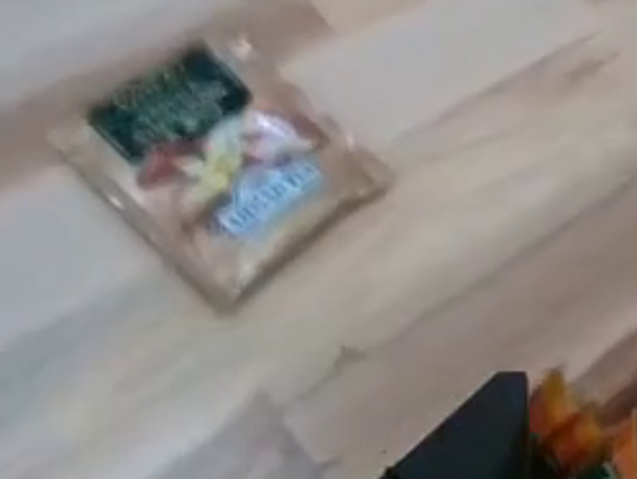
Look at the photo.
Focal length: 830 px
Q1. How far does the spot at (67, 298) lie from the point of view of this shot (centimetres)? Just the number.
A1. 24.0

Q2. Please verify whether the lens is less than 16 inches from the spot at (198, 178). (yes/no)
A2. Yes

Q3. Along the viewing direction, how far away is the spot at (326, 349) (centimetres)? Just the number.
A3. 22.9

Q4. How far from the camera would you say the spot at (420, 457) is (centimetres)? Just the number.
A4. 7.9

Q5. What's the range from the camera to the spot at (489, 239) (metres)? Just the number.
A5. 0.244

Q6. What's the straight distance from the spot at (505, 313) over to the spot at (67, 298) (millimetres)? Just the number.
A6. 118

